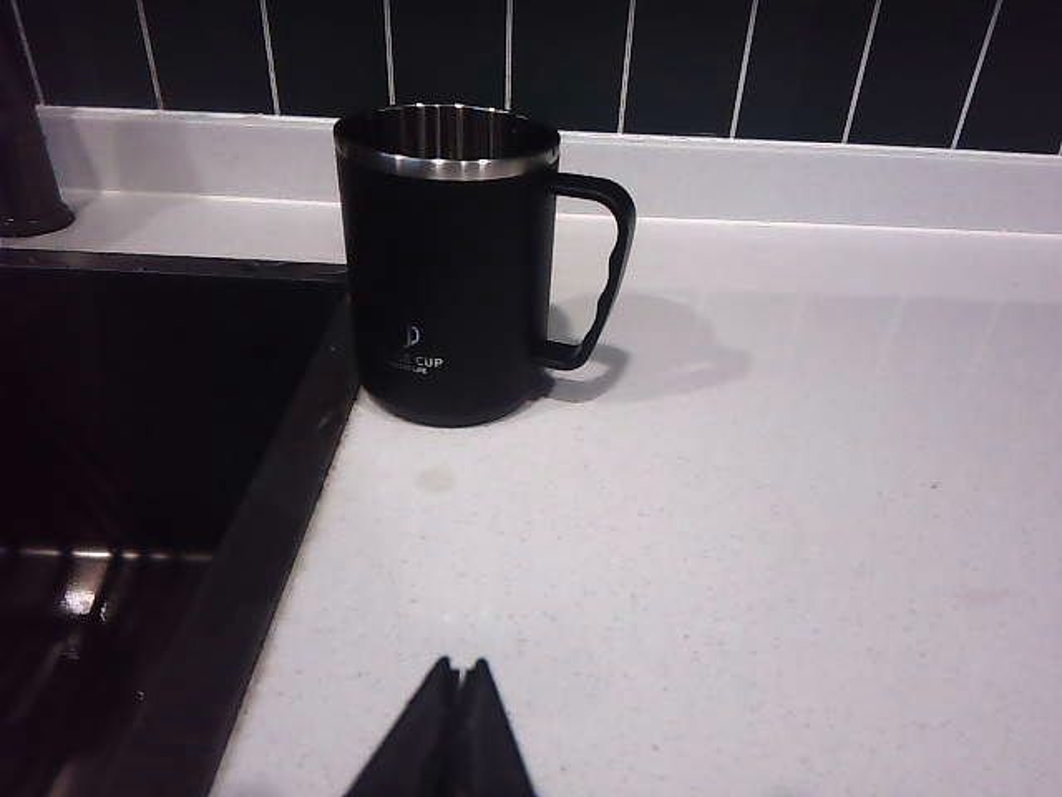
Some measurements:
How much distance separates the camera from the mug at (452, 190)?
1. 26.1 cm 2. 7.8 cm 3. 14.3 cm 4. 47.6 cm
1
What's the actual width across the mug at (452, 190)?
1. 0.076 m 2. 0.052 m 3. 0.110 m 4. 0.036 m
3
